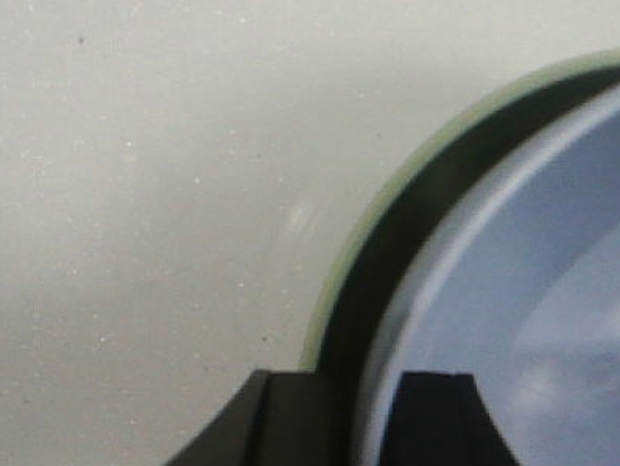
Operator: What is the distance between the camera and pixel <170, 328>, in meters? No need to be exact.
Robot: It's 0.18 meters away.
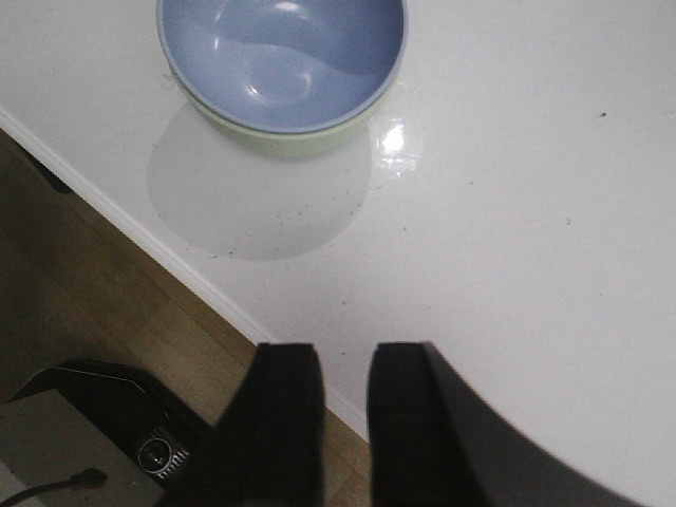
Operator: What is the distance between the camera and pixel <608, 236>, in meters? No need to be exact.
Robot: It's 0.33 meters away.
